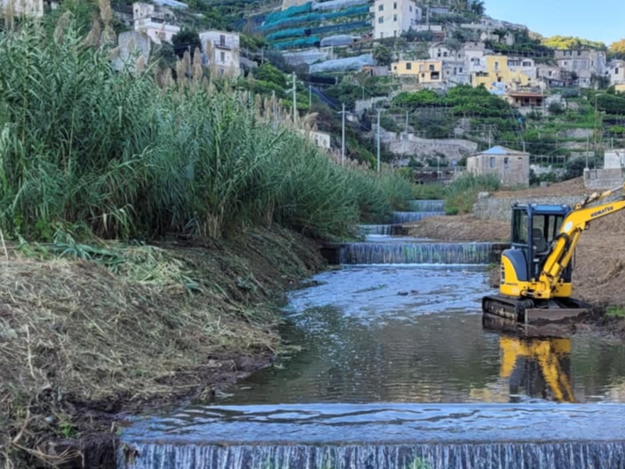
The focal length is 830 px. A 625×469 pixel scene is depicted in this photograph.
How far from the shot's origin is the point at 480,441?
18.6ft

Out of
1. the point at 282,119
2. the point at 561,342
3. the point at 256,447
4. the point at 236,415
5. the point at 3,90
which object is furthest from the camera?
the point at 282,119

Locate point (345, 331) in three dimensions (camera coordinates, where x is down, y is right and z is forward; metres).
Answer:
(1.36, 0.47, 11.60)

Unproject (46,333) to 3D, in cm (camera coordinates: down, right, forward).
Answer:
(82, -215, 695)

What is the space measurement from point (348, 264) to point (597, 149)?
59447mm

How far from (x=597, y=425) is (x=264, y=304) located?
21.5 feet

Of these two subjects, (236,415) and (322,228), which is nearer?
(236,415)

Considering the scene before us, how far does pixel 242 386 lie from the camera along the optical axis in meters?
7.96

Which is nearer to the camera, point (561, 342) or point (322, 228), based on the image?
point (561, 342)

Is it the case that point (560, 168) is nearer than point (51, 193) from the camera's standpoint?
No

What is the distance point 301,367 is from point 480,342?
309cm

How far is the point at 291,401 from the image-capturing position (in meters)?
7.37

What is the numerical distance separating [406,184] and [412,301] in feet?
101

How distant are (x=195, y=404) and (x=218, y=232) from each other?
602cm

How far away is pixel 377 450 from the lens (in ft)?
18.3

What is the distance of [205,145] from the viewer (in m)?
12.2

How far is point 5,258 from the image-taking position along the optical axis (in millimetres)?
7980

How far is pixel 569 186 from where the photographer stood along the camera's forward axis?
134 ft

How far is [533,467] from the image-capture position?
549 centimetres

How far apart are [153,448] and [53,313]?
6.82 feet

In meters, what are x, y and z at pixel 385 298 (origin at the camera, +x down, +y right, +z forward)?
(1.20, 1.36, 15.20)

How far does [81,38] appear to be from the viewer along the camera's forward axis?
954cm

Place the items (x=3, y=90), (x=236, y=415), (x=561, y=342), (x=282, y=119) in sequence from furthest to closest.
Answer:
(x=282, y=119) > (x=561, y=342) > (x=3, y=90) > (x=236, y=415)
